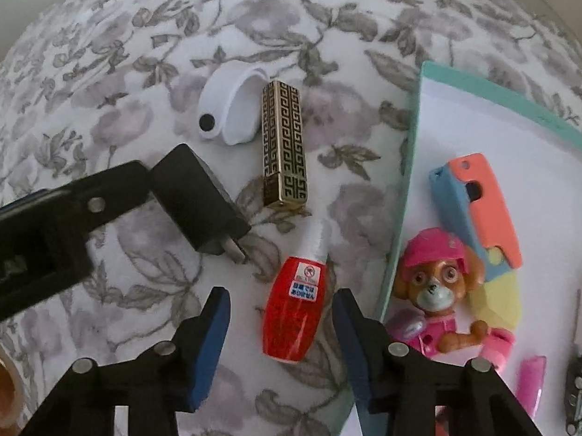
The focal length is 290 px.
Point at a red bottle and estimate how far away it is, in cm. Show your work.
Pixel: (295, 310)
Opposite edges: (274, 282), (326, 296)
Size in the image = √((326 - 274)² + (296 - 282)²) = 54 px
True size ≈ 2.7 cm
Distance = focal length × true size / size in the image = 290 × 2.7 / 54 = 14.5 cm
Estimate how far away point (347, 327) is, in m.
0.100
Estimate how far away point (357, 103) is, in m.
0.176
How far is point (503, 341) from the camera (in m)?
0.091
